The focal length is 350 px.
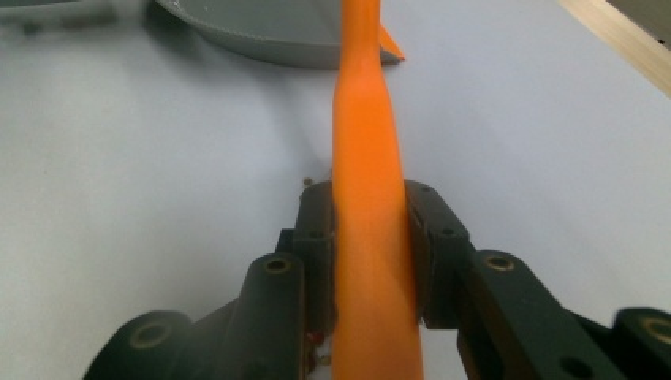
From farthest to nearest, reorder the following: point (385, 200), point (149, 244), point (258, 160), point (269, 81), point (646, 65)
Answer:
point (646, 65)
point (269, 81)
point (258, 160)
point (149, 244)
point (385, 200)

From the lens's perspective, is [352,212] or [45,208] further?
[45,208]

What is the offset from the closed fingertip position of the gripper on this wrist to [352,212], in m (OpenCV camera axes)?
(-0.005, -0.001, -0.027)

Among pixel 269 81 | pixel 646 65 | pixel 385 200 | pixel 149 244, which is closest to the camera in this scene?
pixel 385 200

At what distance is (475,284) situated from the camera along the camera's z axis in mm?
65

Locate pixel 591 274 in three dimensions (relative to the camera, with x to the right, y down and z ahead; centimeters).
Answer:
(13.1, 4.4, 17.4)

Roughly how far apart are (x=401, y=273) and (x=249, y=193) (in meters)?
0.113

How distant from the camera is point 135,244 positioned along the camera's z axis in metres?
0.155

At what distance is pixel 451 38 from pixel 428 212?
0.225 metres

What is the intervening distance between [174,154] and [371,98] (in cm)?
12.8

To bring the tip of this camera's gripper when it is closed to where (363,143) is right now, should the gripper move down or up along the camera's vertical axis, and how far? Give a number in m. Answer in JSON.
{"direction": "up", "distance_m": 0.019}

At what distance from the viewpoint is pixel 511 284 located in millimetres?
62

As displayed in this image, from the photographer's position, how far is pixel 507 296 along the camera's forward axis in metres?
0.059

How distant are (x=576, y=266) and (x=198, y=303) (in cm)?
18.5

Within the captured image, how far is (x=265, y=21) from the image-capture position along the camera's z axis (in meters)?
0.240

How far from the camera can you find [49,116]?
0.184 meters

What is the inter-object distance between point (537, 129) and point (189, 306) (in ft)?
0.743

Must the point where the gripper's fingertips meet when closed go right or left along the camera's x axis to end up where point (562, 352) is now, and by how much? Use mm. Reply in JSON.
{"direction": "right", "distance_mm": 22}

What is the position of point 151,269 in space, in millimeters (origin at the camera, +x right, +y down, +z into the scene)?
(-81, 36, 150)

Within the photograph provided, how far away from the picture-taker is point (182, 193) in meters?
0.171

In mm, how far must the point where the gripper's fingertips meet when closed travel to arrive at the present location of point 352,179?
28

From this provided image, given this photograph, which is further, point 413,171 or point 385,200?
point 413,171

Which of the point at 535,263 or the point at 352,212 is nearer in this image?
the point at 352,212

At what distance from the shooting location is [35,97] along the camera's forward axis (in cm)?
18.9

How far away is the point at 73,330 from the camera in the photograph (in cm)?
13.6

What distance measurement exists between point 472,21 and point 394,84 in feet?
0.355

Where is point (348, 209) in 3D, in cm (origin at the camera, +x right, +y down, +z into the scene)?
(0.3, 0.5, 8.6)
